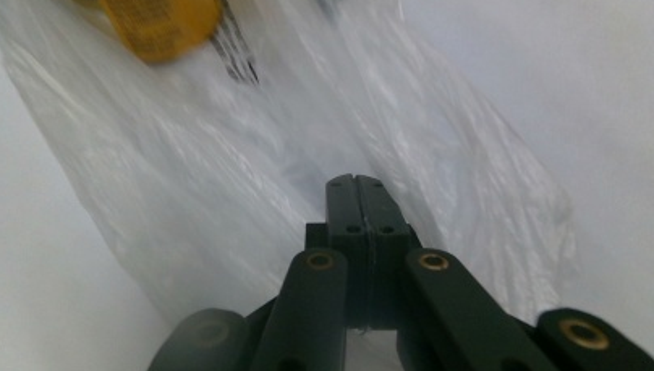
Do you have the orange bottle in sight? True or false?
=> true
